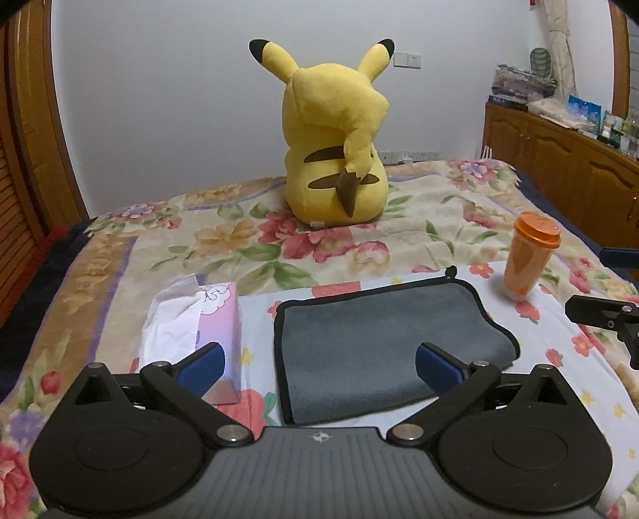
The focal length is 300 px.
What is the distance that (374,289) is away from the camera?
444 millimetres

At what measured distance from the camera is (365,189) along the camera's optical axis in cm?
59.7

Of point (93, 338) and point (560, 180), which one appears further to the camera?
point (560, 180)

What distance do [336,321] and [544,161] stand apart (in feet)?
5.051

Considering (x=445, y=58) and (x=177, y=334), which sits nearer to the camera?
(x=177, y=334)

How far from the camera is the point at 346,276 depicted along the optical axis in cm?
51.7

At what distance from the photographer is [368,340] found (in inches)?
14.23

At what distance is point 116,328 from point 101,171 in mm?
1451

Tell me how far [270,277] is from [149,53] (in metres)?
1.428

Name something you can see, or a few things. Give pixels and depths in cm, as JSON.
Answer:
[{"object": "yellow plush toy", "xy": [339, 147], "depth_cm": 56.4}, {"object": "grey towel", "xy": [382, 342], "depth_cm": 35.7}, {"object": "wooden cabinet", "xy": [559, 159], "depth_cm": 104.8}, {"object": "pink tissue box", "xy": [203, 324], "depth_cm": 31.9}, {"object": "orange lidded cup", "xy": [527, 255], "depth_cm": 36.7}]

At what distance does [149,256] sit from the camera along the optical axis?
57.0 cm

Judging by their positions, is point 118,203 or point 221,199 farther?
point 118,203

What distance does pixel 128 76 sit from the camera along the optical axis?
1.008 m

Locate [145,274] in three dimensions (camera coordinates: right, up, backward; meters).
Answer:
(-0.356, 0.003, -0.521)

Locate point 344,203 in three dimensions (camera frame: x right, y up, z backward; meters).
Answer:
(0.044, 0.148, -0.586)

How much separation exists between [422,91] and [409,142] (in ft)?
1.093

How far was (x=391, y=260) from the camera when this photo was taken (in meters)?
0.550

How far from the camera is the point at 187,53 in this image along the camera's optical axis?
3.400ft
